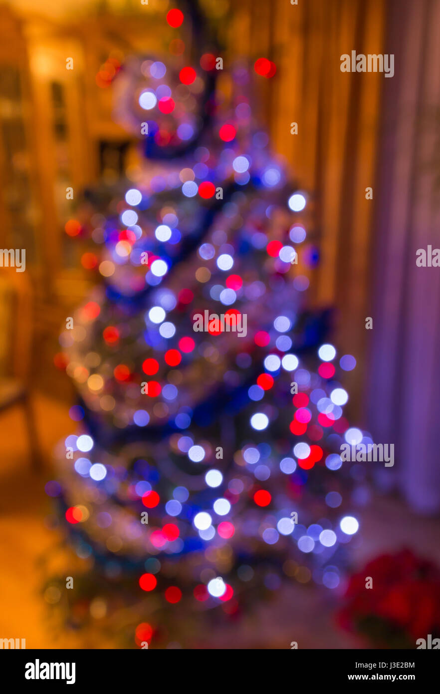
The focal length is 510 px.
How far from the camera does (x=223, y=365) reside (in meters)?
1.69

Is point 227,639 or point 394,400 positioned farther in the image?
point 394,400

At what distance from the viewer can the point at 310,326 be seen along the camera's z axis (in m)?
1.69

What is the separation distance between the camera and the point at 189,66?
1.49 meters

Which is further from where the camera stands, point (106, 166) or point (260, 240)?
point (106, 166)

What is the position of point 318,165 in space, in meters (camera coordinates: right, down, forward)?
(0.42, -0.77, 2.16)

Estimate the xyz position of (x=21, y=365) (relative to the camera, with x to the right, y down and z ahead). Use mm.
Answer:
(-941, 89, 2432)

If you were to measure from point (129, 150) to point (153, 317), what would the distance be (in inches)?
58.4

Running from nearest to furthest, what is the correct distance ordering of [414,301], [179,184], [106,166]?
[179,184] → [414,301] → [106,166]

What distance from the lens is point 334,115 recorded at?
2.06 metres

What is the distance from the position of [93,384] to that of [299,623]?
1.05 m

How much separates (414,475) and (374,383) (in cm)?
43

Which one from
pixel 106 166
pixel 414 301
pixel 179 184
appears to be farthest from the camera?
pixel 106 166

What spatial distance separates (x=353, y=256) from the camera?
2178 mm

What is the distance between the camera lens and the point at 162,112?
1.52 m

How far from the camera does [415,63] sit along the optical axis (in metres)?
1.92

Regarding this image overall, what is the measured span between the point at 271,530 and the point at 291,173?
1424 mm

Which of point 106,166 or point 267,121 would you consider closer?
point 267,121

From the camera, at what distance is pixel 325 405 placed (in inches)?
66.2

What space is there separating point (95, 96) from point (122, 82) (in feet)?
3.93

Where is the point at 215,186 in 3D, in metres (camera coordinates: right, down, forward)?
(-0.01, -0.47, 1.51)

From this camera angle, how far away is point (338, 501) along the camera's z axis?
72.2 inches

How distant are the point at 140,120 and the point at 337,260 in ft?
3.44
